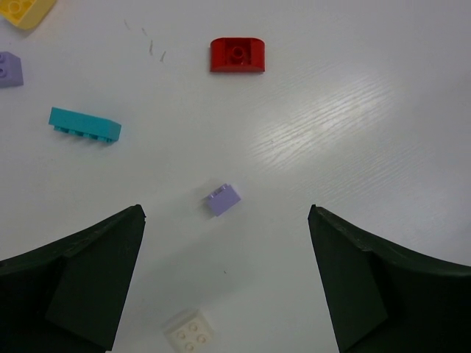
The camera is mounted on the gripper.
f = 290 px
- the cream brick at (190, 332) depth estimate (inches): 12.5
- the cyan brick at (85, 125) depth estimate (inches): 12.0
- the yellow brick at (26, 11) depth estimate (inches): 12.3
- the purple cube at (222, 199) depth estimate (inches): 12.1
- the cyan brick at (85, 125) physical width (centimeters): 2.5
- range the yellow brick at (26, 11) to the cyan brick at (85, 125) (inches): 5.7
